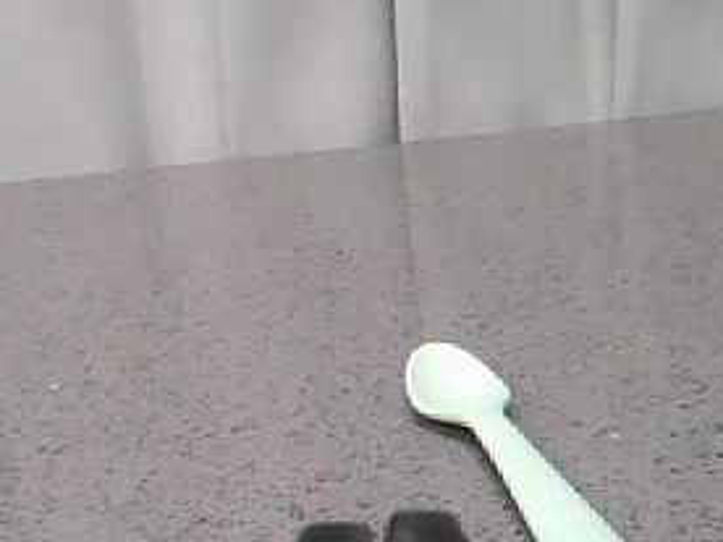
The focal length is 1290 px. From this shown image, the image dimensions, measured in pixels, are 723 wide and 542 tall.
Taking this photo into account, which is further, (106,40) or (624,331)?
(106,40)

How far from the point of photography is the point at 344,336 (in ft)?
1.687

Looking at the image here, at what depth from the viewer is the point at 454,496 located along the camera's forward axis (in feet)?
1.276

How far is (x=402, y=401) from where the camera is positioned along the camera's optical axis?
45.4 centimetres

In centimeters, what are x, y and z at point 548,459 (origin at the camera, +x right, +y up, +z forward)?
(5.9, -5.9, 40.6)

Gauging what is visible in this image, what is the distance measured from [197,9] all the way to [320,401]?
379 mm

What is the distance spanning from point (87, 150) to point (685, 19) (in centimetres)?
37.4

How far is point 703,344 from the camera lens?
0.480m

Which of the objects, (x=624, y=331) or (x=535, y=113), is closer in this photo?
(x=624, y=331)

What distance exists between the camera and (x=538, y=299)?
0.535 m

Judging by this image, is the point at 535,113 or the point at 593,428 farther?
the point at 535,113

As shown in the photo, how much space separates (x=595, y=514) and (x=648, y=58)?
1.638 feet

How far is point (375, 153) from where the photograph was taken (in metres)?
0.779

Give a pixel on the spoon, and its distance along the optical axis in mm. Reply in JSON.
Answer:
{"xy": [535, 485], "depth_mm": 374}

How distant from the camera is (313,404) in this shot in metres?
0.458

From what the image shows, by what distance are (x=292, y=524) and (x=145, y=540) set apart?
43 millimetres

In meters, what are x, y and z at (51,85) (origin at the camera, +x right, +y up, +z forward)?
(-0.185, 0.111, 0.774)

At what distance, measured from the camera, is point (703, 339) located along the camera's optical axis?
1.584ft
